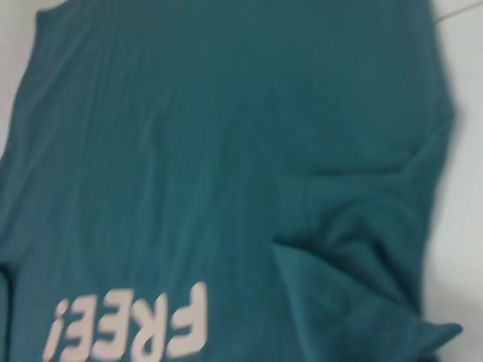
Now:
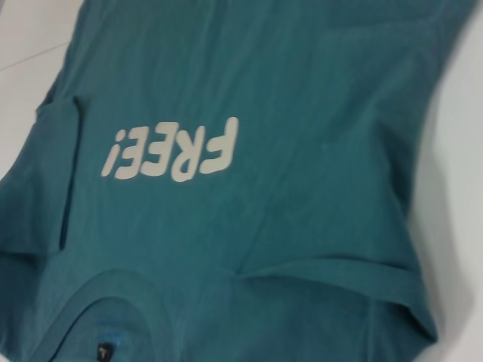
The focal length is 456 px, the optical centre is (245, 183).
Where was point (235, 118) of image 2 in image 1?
[202, 284]
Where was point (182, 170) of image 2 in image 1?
[145, 351]
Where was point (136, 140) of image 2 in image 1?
[82, 313]
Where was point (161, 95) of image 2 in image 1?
[108, 255]
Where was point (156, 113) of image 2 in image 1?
[103, 277]
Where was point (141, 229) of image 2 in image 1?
out of view
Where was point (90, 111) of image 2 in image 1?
[22, 278]
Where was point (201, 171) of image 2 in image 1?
[169, 352]
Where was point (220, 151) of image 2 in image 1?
[190, 326]
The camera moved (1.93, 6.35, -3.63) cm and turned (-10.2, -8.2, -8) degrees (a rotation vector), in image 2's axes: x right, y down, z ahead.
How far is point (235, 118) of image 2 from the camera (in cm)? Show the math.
Match in image 1: (202, 284)
Lens distortion: small
With the camera's turn undone = (202, 284) rotated by (10.2, 8.2, 8) degrees = (260, 199)
Shift in y = 199 − 118 = 81 px
Pixels from centre = 199 − 183 = 16 px
Depth = (focal length × move down − pixels from centre × move ahead) ÷ shift = (456 × 6.35 − 16 × (-3.63)) ÷ 81 = (2895.6 − (-58.08)) ÷ 81 = 2953.68 ÷ 81 = 36.5 cm
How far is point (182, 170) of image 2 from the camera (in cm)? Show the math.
Match in image 1: (145, 351)
Lens distortion: small
With the camera's turn undone = (145, 351) rotated by (10.2, 8.2, 8) degrees = (199, 251)
Shift in y = 251 − 170 = 81 px
Pixels from centre = 251 − 183 = 68 px
Depth = (focal length × move down − pixels from centre × move ahead) ÷ shift = (456 × 6.35 − 68 × (-3.63)) ÷ 81 = (2895.6 − (-246.84)) ÷ 81 = 3142.44 ÷ 81 = 38.8 cm
